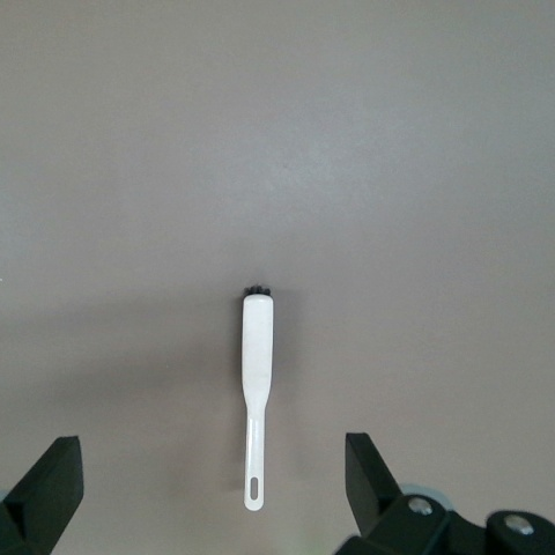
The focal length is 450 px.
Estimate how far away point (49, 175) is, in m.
0.605
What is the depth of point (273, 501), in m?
0.673
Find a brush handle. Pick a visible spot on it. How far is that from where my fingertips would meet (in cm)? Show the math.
Where the fingertips would meet: at (213, 442), depth: about 16.4 cm
Brush handle: at (254, 427), depth: about 60.3 cm
Ahead = object depth - fingertip depth = 60.3 - 16.4 = 43.9 cm
Right of the fingertips: about 2.6 cm
Down from the fingertips: about 14.0 cm
Distance = sqrt(ahead^2 + right^2 + down^2) = sqrt(43.9^2 + 2.6^2 + 14.0^2) = 46.2 cm
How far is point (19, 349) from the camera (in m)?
0.641
